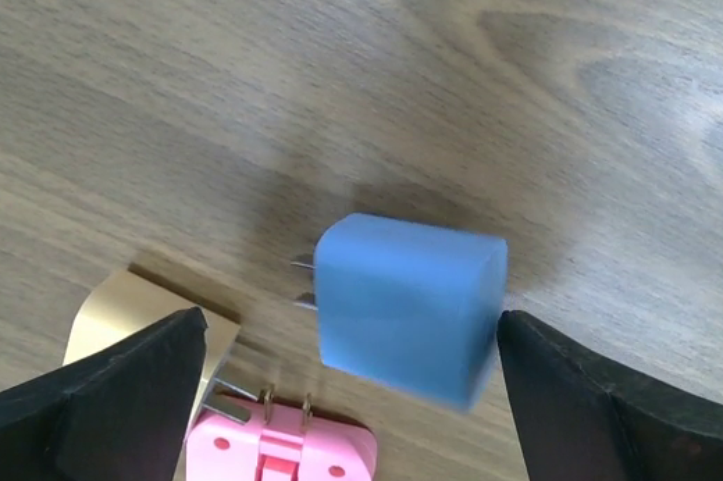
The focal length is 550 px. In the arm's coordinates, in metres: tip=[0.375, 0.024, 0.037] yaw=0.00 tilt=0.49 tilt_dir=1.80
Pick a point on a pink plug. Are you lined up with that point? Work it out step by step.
Pink plug: pixel (280, 478)
Where the gripper would land: (351, 320)
Offset right in the picture: about -0.027 m
Offset up in the picture: about -0.068 m
Picture right, in the arm's axes = (cos(yaw), sin(yaw)) = (cos(0.00), sin(0.00)) = (1.000, 0.000)
Picture up, in the arm's axes = (-sin(yaw), cos(yaw)) = (0.000, 1.000)
Move = offset right * picture right + offset up * picture up = -0.027 * (1.000, 0.000) + (-0.068) * (0.000, 1.000) = (-0.027, -0.068) m
New position = tip + move = (0.375, 0.024) + (-0.027, -0.068) = (0.348, -0.044) m
Distance to move = sqrt((-0.027)^2 + (-0.068)^2) = 0.073 m
Lined up (within 0.02 m)? 0.073 >= 0.02, so no
